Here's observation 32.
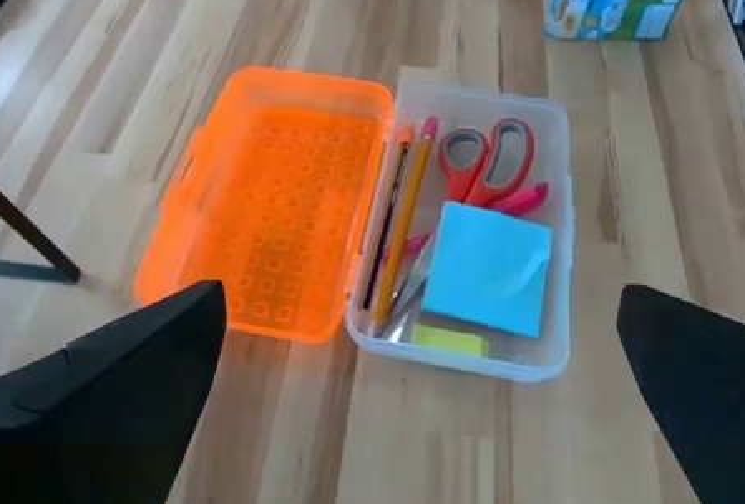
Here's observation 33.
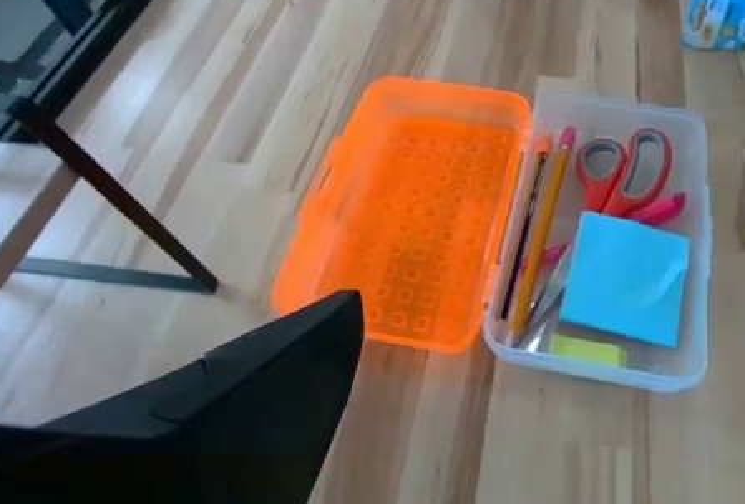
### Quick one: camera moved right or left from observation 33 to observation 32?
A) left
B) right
B

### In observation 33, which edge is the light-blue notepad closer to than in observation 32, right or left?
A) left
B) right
B

